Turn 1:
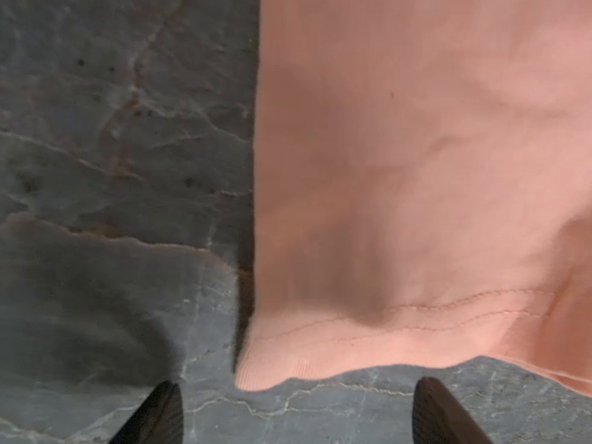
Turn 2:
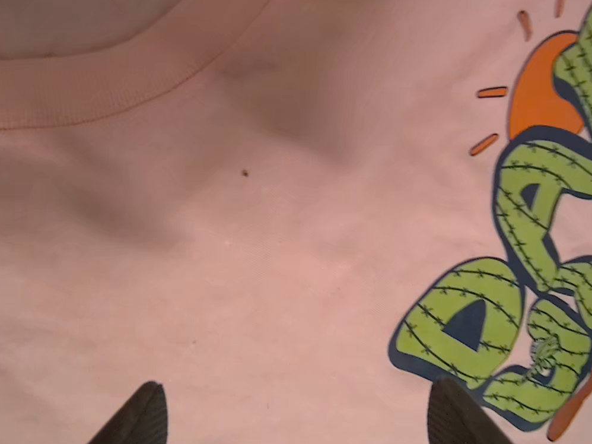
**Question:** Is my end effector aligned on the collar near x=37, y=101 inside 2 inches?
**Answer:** Nope

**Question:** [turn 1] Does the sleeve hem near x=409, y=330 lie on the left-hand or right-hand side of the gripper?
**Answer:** right

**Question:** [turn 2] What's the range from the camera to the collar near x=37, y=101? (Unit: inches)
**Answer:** 4.1

